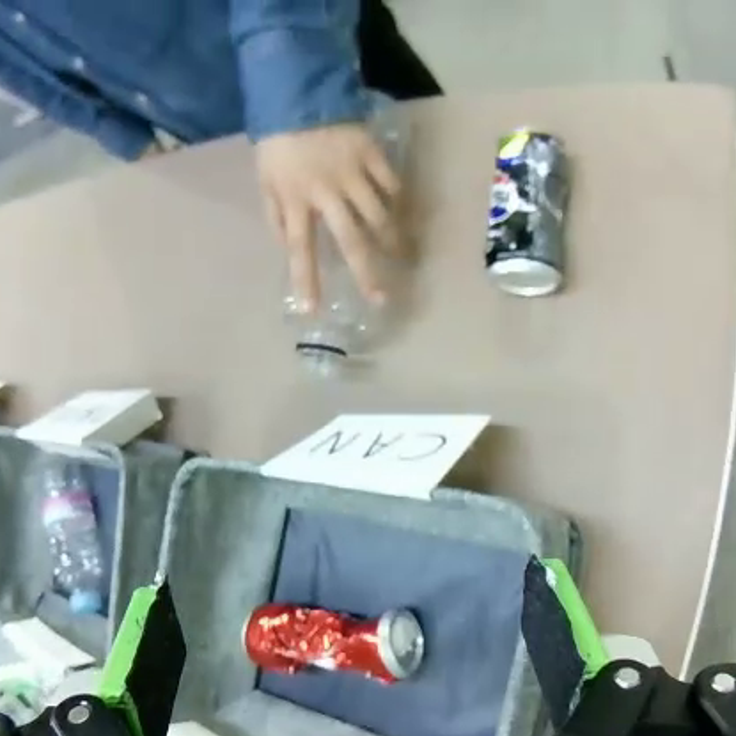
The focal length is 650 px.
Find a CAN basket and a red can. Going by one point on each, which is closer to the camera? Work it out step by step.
CAN basket: at (222, 522), depth ≈ 51.9 cm
Red can: at (334, 644), depth ≈ 43.8 cm
Comparison: 43.8 < 51.9
Closer to the camera: red can
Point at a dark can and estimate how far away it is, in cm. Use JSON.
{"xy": [524, 211], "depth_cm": 41.1}
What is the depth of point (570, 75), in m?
1.331
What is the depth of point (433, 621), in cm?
44.8
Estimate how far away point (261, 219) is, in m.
0.610
